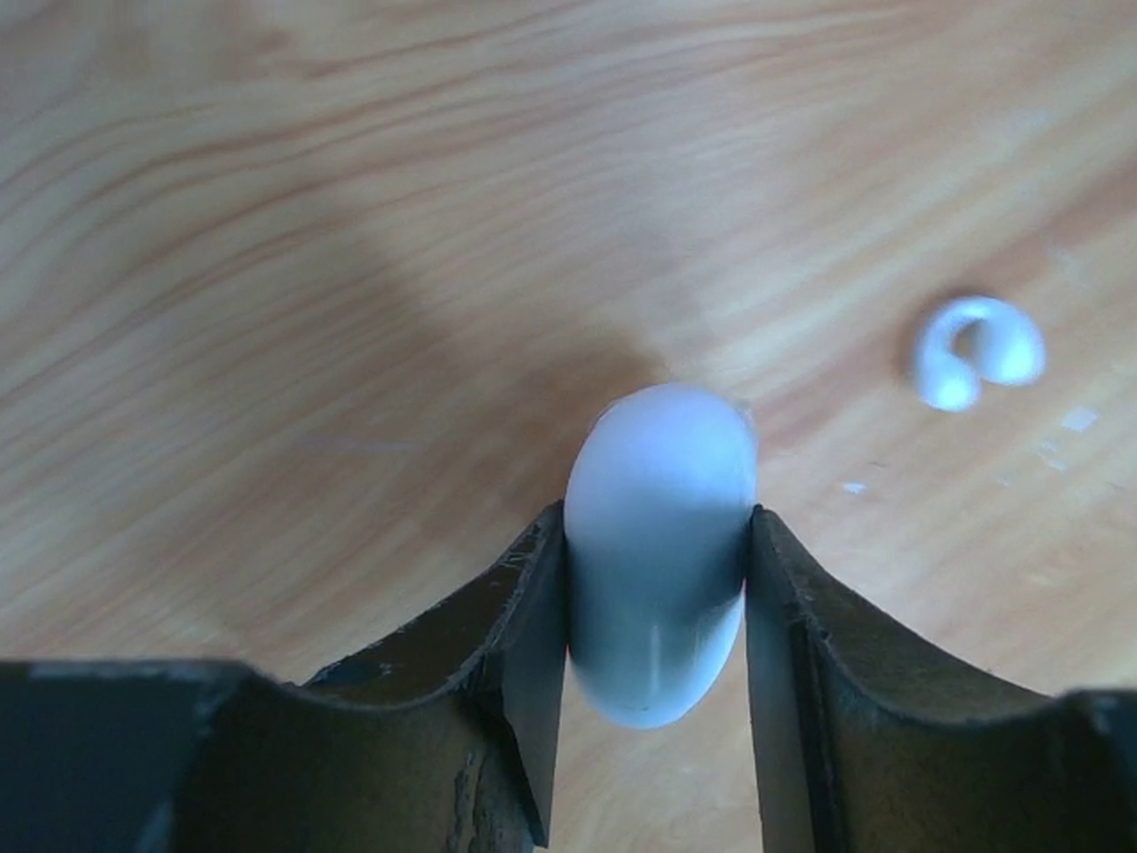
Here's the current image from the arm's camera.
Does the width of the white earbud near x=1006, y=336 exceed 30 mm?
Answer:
no
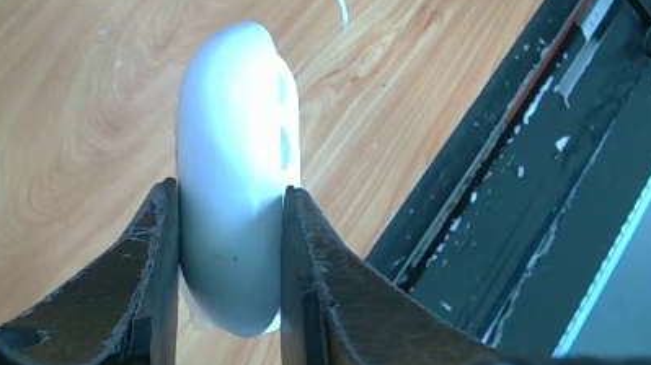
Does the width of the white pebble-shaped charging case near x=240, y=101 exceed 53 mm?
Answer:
no
